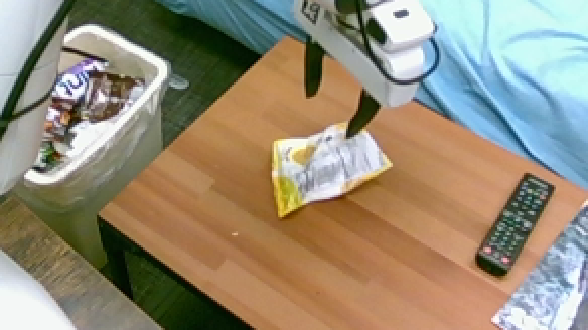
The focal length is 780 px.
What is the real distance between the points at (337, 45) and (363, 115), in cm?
9.2
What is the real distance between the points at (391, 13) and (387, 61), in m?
0.05
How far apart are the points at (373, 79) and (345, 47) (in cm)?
5.7
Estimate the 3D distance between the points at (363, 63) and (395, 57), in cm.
6.2
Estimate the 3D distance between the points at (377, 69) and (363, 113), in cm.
8.1
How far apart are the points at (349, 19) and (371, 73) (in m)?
0.07
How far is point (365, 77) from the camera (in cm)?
91.3
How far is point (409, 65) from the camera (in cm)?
86.3
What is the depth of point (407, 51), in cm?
86.2
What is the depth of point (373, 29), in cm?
85.5
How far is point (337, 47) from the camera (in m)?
0.95
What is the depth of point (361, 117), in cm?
95.7
